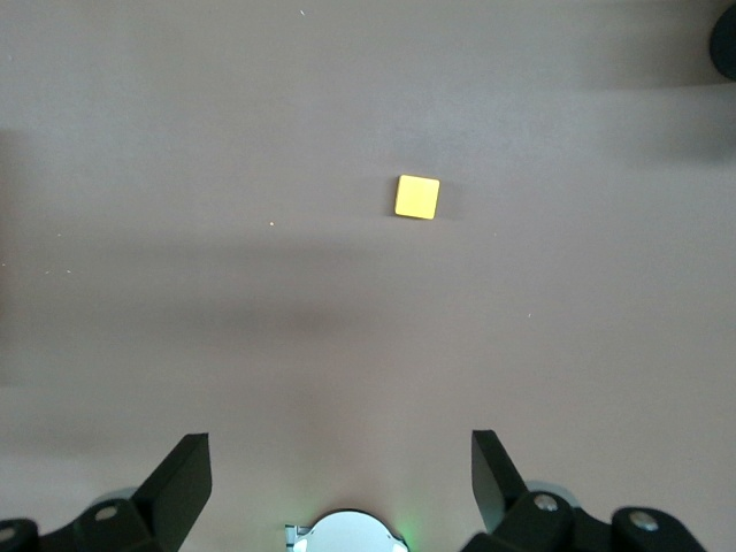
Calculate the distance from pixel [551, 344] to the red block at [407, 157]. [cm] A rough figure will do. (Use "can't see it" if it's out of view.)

can't see it

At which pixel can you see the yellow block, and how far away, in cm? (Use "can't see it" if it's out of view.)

[419, 197], 56 cm

